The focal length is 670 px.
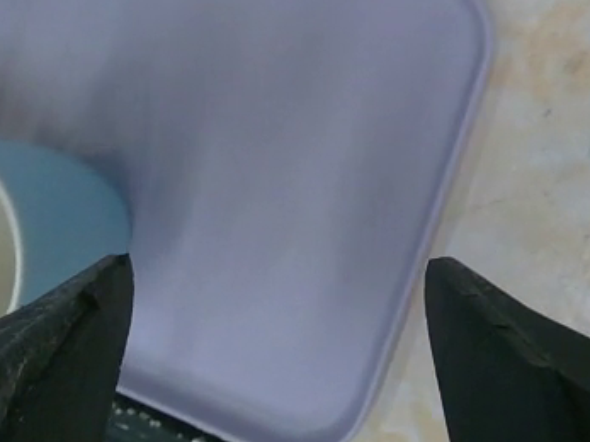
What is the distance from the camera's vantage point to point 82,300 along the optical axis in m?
0.116

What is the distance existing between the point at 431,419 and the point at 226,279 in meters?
0.107

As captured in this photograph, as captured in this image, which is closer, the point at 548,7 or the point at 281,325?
the point at 548,7

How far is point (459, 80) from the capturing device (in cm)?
27.6

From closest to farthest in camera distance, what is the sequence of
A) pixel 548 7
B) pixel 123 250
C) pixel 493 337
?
pixel 493 337 → pixel 548 7 → pixel 123 250

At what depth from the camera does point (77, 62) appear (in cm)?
31.2

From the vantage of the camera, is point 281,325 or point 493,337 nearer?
point 493,337

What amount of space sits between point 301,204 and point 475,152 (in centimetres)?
7.8

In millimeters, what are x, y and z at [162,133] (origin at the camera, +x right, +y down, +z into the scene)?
(-61, -40, 305)

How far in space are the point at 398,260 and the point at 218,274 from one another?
3.20 inches

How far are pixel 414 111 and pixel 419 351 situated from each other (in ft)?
0.337

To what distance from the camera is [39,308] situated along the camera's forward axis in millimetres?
110

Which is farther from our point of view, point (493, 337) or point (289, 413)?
point (289, 413)

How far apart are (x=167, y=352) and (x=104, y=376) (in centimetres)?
18.7

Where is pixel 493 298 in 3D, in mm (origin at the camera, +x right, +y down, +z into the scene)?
(35, 13, 117)

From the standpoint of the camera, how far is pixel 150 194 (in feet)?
1.013

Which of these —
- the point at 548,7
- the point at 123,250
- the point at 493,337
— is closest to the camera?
the point at 493,337

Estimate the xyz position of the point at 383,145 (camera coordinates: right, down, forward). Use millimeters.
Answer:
(38, -33, 284)

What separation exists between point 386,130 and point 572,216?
0.084 metres

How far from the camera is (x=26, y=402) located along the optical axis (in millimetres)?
91

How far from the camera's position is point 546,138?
273 mm

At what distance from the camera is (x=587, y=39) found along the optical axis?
0.267m

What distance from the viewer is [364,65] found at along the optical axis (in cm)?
28.4
